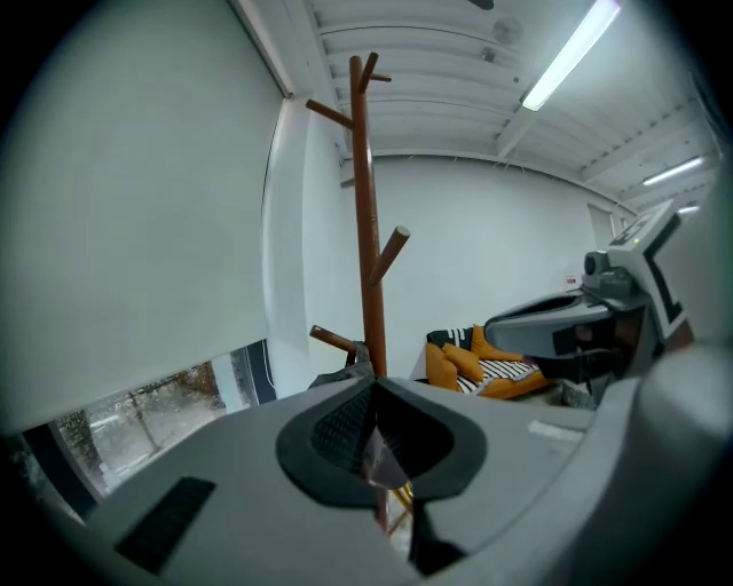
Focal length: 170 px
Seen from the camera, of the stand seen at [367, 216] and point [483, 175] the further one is point [483, 175].
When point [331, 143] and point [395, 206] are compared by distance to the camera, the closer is point [331, 143].
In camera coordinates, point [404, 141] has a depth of 1.68 m.
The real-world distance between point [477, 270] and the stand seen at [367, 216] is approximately 1.99 m.
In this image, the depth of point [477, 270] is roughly 1.80 m.
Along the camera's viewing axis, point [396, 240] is 0.18 m out.
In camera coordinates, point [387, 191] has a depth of 1.87 m.
